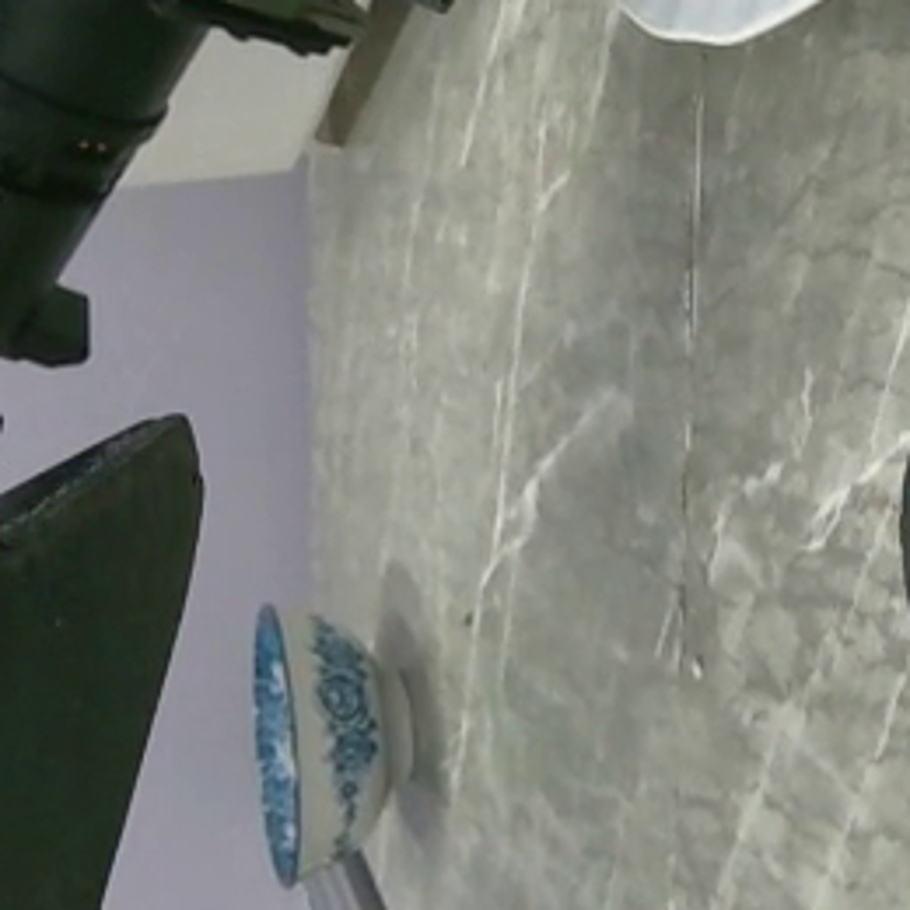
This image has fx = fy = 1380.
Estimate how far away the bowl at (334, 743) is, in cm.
56.0
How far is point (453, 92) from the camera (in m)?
0.510
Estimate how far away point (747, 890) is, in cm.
30.9
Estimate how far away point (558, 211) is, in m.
0.411
